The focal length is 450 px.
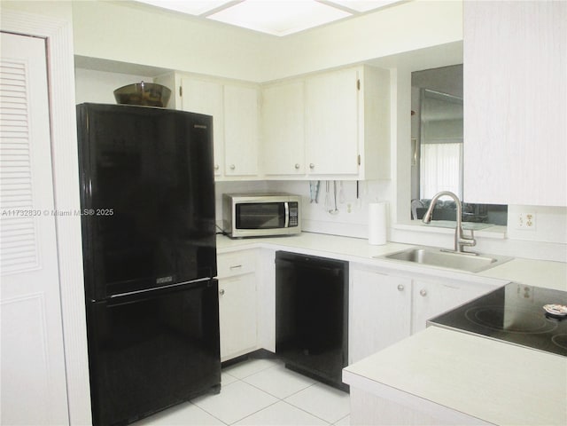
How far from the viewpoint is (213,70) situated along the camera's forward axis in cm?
322

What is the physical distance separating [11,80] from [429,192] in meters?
4.45

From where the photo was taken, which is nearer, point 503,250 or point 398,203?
point 503,250

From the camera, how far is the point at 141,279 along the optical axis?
2.42m

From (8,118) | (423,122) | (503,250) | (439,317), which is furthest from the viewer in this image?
(423,122)

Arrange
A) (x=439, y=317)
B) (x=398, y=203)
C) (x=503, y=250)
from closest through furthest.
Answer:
(x=439, y=317), (x=503, y=250), (x=398, y=203)

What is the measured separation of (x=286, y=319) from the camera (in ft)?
10.2

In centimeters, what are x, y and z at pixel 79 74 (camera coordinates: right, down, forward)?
(-131, -89, 291)

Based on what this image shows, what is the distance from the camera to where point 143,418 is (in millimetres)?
2545

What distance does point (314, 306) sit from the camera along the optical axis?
2898mm

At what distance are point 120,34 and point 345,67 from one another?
4.73 feet

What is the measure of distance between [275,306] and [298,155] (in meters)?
1.10

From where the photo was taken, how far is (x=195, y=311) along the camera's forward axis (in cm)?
270

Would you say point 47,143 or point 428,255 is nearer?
point 47,143

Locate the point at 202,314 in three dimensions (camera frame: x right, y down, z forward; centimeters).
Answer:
(-49, 61, 274)

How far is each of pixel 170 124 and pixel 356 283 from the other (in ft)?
4.63

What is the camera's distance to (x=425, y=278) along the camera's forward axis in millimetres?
2395

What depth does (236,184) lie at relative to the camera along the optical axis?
3791mm

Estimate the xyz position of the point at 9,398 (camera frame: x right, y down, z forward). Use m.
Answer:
(-1.22, 0.82, 2.02)

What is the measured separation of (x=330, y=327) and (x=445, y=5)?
1.97 metres

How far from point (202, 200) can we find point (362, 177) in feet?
3.47

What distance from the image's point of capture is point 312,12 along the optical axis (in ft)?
7.23

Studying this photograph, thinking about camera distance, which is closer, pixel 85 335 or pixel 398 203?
pixel 85 335
